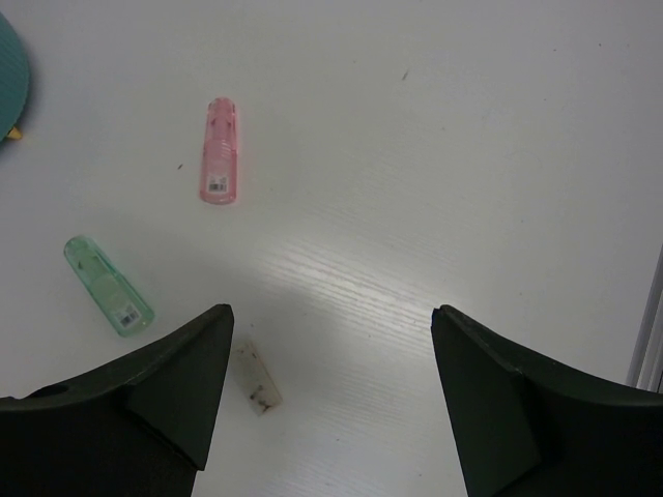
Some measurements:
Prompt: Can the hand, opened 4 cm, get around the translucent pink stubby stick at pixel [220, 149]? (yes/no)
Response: yes

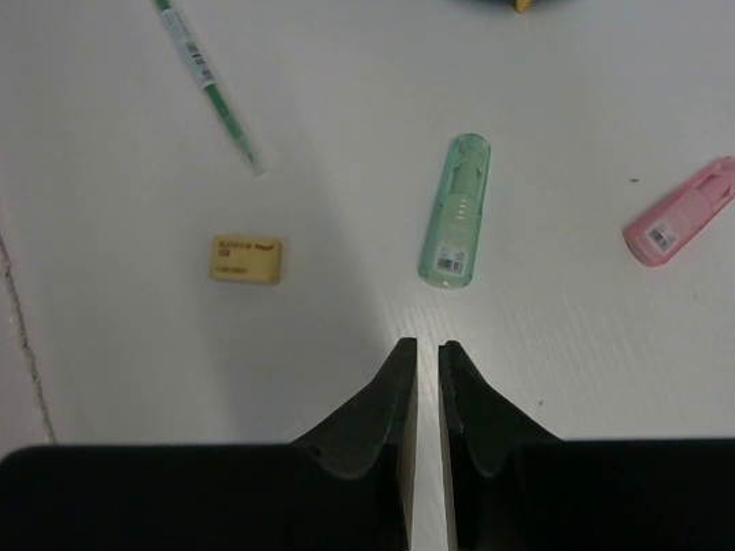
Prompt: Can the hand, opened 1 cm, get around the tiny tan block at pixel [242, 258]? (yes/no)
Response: no

